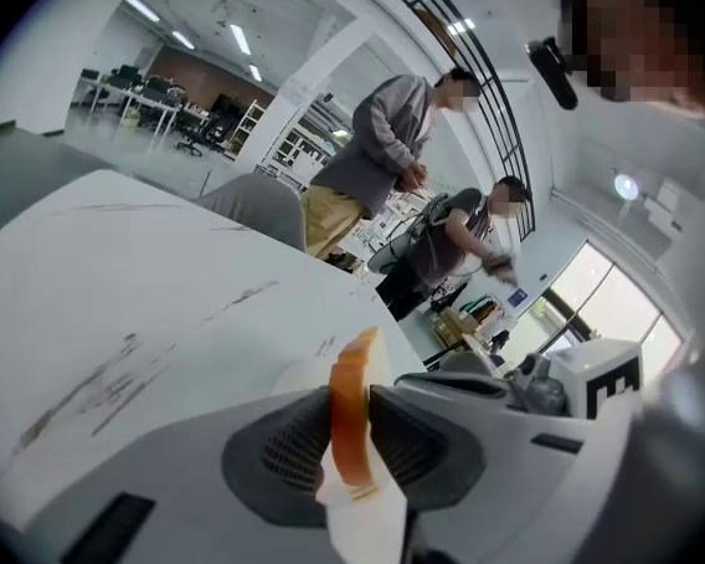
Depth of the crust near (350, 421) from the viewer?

approximately 9.3 cm

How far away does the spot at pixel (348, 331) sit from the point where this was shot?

approximately 30.3 cm

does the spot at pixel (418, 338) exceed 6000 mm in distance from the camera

no

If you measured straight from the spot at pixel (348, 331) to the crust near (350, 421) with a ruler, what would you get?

approximately 21.0 cm

